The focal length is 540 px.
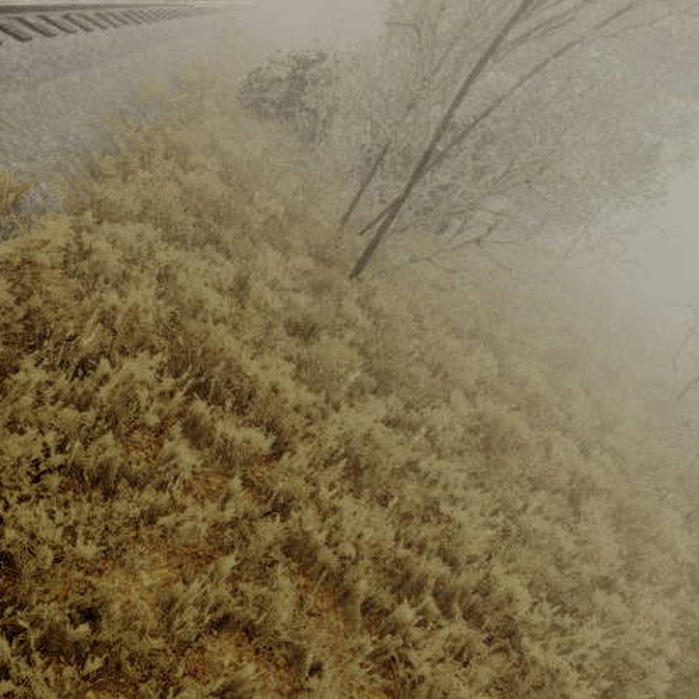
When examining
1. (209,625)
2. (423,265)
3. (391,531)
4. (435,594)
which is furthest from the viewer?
(423,265)

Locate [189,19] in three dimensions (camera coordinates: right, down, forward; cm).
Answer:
(-557, -1131, 2003)

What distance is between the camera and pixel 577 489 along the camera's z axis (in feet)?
23.9

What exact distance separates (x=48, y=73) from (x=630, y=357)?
621 inches

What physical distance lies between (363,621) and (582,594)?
2.72 meters

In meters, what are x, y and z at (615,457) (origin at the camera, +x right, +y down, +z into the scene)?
(4.25, 1.76, 8.60)

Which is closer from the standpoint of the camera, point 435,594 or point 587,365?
point 435,594

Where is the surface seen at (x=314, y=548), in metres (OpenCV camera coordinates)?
(-0.26, 1.47, 3.85)

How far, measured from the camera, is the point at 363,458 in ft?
16.7

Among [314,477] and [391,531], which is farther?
[314,477]

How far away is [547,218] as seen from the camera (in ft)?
66.9

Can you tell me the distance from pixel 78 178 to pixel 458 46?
51.8 ft

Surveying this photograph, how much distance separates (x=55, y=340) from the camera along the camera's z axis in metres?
4.10

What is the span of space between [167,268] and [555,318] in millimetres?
11947

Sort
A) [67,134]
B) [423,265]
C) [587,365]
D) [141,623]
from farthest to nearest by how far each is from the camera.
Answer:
[587,365]
[423,265]
[67,134]
[141,623]

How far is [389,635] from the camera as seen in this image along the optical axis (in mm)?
3603

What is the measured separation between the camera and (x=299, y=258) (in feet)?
26.2

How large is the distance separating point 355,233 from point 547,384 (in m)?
4.66

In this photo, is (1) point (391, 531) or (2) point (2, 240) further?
(2) point (2, 240)

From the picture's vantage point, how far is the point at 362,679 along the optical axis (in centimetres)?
339

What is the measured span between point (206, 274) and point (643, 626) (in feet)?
18.5

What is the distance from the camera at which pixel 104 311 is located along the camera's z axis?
4707mm
